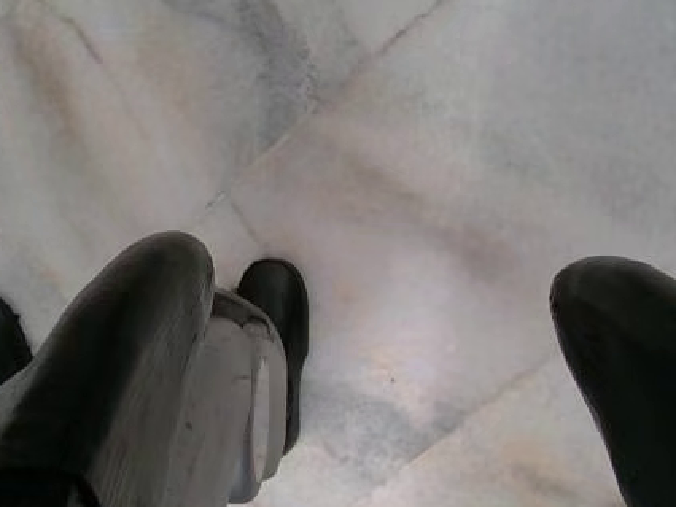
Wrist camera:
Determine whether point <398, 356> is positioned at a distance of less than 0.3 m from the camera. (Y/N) N.
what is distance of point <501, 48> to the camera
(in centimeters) Somewhere near 59.5 cm.
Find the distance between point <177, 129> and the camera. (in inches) 24.2 in from the camera.
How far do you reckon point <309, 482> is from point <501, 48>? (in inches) Close to 17.8 in.
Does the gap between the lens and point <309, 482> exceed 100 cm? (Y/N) N.
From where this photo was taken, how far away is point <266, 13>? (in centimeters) Around 60.2 cm.
